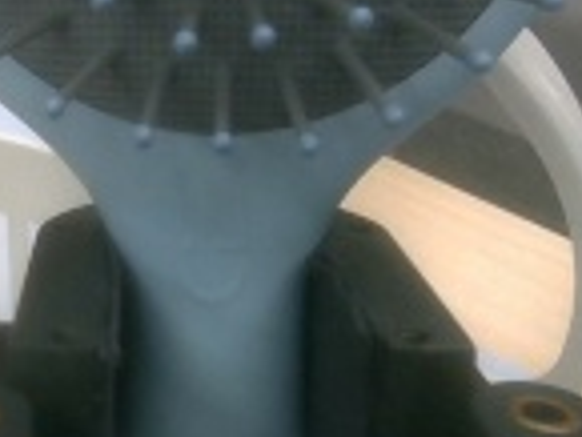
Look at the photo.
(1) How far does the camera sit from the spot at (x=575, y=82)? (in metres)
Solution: 1.821 metres.
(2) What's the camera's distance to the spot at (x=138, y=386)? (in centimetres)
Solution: 9.2 centimetres.
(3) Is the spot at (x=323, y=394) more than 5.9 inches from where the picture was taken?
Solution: No.
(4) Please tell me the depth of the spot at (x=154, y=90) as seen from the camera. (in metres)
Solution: 0.082 metres.
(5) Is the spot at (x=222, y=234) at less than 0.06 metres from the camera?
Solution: No.
